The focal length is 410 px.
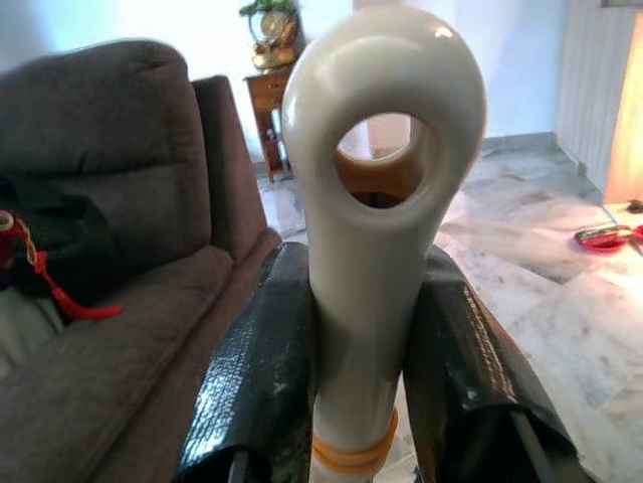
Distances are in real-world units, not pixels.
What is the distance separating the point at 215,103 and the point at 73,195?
1.158 ft

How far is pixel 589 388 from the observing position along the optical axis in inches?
41.78

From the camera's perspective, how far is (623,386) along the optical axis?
3.445 feet

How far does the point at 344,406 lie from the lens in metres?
0.088

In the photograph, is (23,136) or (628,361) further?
(628,361)

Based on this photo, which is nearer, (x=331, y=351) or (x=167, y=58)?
(x=331, y=351)

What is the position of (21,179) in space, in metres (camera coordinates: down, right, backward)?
(-0.132, -0.649, -0.874)

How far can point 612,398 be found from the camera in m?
1.024

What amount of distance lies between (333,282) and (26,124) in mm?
1034

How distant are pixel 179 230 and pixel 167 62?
34.6 cm

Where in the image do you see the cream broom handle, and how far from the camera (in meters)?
(372, 231), 0.062 meters

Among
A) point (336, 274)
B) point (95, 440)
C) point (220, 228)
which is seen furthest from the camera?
point (220, 228)

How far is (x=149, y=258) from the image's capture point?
832 millimetres

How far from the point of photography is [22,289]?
2.276 ft

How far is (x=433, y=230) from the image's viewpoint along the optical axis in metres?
0.066

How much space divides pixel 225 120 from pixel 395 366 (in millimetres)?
931

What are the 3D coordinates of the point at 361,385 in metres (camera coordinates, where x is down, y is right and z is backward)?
(0.029, 0.008, -0.084)

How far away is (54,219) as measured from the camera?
76.2 cm
